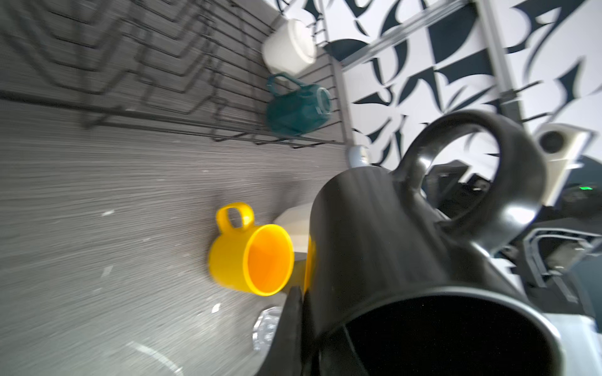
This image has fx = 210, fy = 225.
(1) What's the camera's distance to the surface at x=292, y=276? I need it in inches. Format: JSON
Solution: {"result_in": 14.4}
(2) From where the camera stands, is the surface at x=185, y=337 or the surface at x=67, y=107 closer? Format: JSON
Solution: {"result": "surface at x=67, y=107"}
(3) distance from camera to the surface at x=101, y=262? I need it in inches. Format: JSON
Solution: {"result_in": 8.6}
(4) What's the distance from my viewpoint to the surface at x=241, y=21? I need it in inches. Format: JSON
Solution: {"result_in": 17.2}
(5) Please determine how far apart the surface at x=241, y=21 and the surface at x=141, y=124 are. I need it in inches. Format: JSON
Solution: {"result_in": 11.9}
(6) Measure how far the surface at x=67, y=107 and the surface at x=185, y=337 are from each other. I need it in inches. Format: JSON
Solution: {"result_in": 11.0}
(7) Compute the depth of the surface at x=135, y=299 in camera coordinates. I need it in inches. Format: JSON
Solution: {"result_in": 9.3}
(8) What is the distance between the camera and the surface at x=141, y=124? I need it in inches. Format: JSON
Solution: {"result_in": 10.6}
